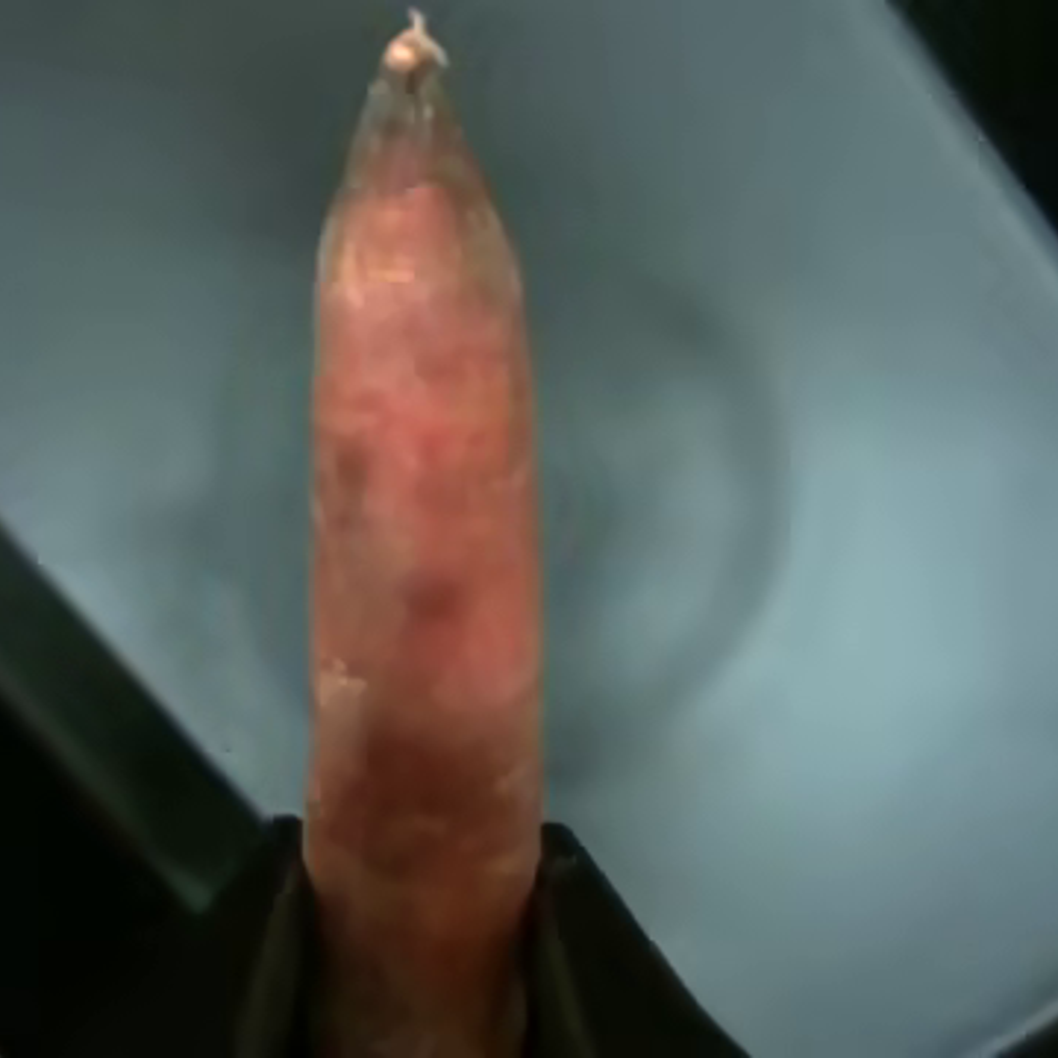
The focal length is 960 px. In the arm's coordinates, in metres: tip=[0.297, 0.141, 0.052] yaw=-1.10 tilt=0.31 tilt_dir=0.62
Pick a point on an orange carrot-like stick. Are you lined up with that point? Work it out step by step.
Orange carrot-like stick: at (421, 530)
Spot straight below the gripper: (407, 870)
Gap right in the picture ≈ 0.002 m
Gap up in the picture ≈ 0.036 m
Picture right, in the arm's axes = (cos(yaw), sin(yaw)) = (cos(-1.10), sin(-1.10)) = (0.454, -0.891)
Picture up, in the arm's axes = (-sin(yaw), cos(yaw)) = (0.891, 0.454)
Move = gap right · picture right + gap up · picture up = 0.002 · (0.454, -0.891) + 0.036 · (0.891, 0.454) = (0.033, 0.015) m
Goal = tip + move = (0.297, 0.141) + (0.033, 0.015) = (0.330, 0.156) m
Length of the move = √(0.033² + 0.015²) = 0.036 m
Lined up (within 0.02 m)? 0.036 ≥ 0.02, so no
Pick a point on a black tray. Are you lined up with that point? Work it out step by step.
Black tray: at (886, 442)
Spot straight below the gripper: (407, 870)
Gap right in the picture ≈ 0.069 m
Gap up in the picture ≈ 0.041 m
Picture right, in the arm's axes = (cos(yaw), sin(yaw)) = (cos(-1.10), sin(-1.10)) = (0.454, -0.891)
Picture up, in the arm's axes = (-sin(yaw), cos(yaw)) = (0.891, 0.454)
Move = gap right · picture right + gap up · picture up = 0.069 · (0.454, -0.891) + 0.041 · (0.891, 0.454) = (0.068, -0.043) m
Goal = tip + move = (0.297, 0.141) + (0.068, -0.043) = (0.365, 0.098) m
Length of the move = √(0.068² + (-0.043)²) = 0.080 m
Lined up (within 0.02 m)? 0.080 ≥ 0.02, so no
